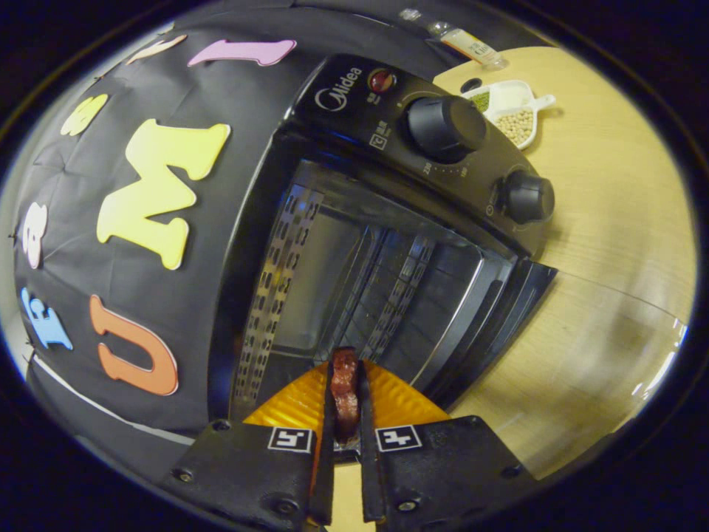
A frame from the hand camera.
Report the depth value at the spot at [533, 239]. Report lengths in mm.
About 127 millimeters.

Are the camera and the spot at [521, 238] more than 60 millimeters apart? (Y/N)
Y.

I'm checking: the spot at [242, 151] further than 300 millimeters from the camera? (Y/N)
Y.

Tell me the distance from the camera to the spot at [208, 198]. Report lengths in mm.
About 405 millimeters.

